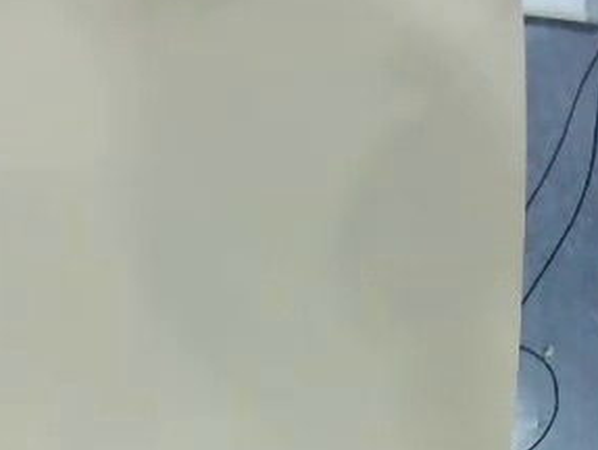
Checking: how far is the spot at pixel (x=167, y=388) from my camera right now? 20.6 inches
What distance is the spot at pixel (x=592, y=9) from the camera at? 56.4 inches
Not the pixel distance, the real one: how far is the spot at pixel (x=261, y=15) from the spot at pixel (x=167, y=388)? 11.0 inches
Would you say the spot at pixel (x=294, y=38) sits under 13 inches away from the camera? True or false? false
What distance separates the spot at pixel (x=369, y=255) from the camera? 21.1 inches
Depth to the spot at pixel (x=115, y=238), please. 20.8 inches
